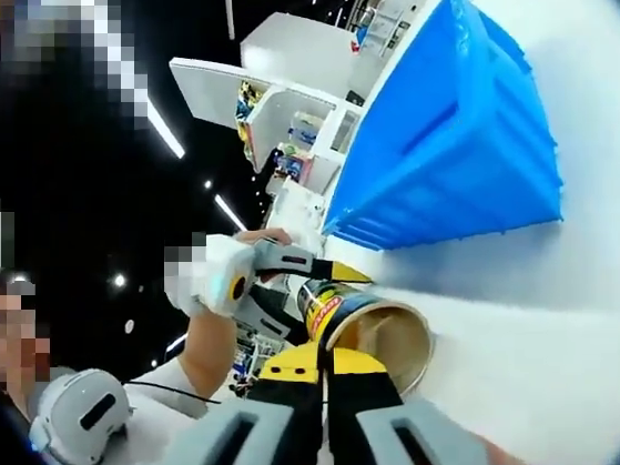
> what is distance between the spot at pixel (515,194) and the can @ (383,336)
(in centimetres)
approx 11.2 cm
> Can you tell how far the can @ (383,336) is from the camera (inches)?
Roughly 5.2 in.
